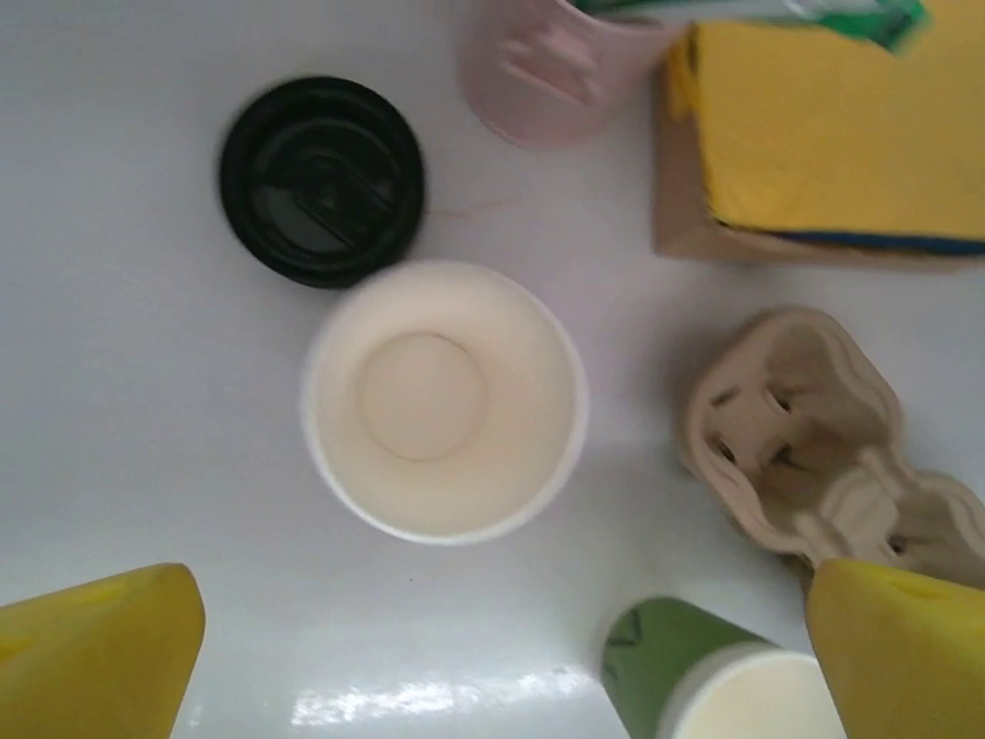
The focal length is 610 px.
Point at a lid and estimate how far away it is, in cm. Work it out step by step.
Position in the image: (319, 168)
Opposite edges: (322, 77), (322, 287)
Size in pixels = 287 - 77 = 210 px
Real size ≈ 9.1 cm
Depth = focal length · real size / size in pixels = 610 · 9.1 / 210 = 26.4 cm
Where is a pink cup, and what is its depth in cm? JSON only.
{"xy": [548, 73], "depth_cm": 24.7}
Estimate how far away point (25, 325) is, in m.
0.278
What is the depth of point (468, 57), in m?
0.303
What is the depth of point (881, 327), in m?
0.368
